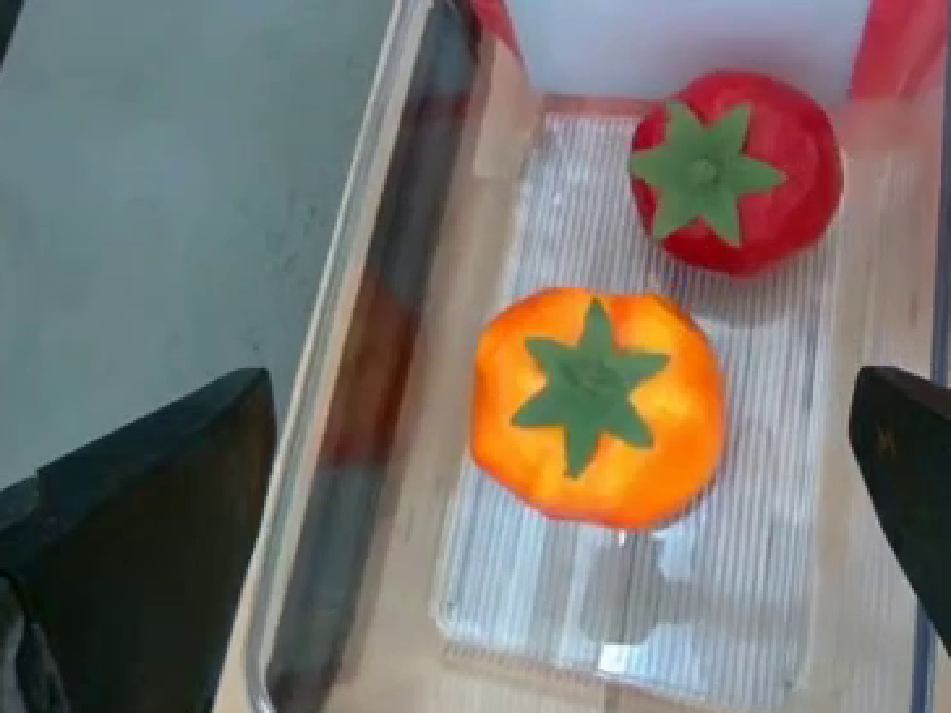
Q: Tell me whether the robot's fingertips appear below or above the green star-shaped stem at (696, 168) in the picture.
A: Below
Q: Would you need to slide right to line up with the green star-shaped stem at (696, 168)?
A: Yep
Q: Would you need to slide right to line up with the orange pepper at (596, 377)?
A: Yep
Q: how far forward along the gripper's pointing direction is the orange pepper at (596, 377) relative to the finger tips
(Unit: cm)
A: 12.3
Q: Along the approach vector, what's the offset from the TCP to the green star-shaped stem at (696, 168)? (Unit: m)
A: 0.155
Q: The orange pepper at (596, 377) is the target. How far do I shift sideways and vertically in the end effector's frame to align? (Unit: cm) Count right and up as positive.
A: [2.1, -5.9]
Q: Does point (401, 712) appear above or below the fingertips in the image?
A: Below
